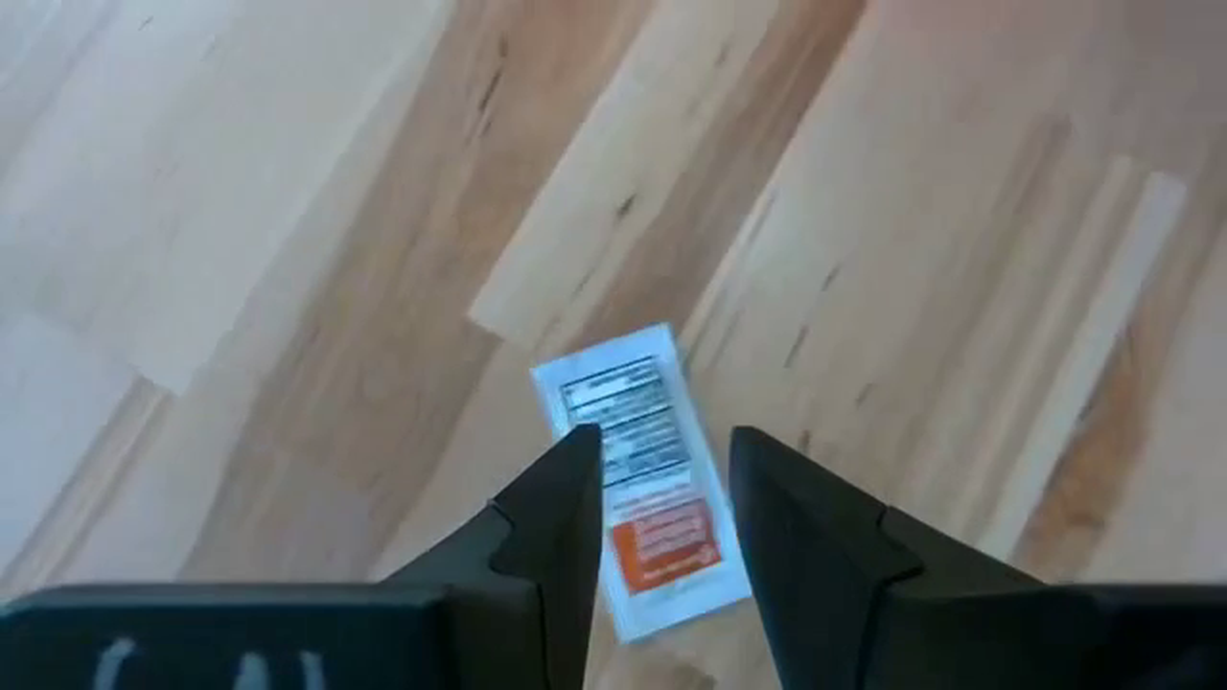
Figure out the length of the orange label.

0.021 metres.

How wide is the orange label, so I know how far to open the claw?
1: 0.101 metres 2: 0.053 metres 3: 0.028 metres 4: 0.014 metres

4

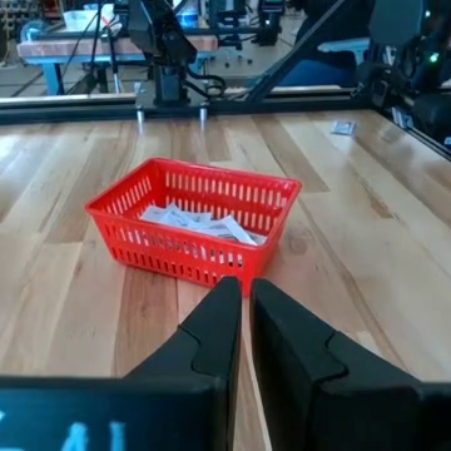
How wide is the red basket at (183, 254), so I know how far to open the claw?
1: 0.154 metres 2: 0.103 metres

1

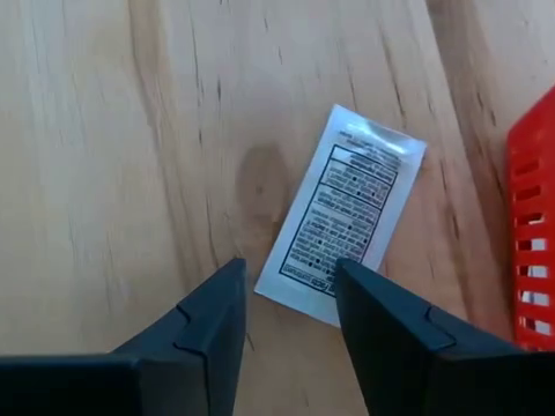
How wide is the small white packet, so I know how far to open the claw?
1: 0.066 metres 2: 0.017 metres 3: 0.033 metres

3

